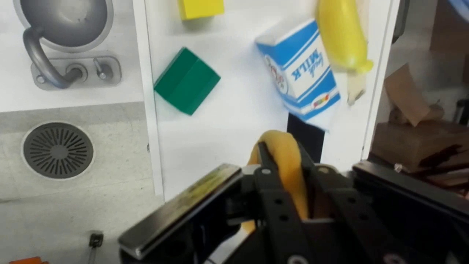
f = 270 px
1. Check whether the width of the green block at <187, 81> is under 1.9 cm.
No
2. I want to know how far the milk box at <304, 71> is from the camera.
22.1 cm
